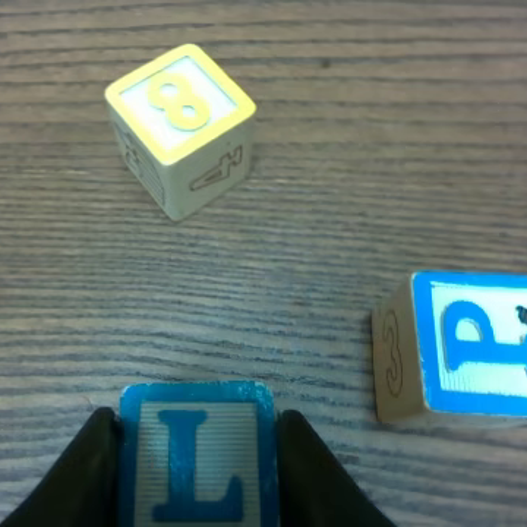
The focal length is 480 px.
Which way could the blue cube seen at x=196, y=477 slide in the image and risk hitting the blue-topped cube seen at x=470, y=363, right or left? right
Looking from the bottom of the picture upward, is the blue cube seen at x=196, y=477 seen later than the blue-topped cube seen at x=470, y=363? no
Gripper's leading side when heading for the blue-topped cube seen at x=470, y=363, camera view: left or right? right
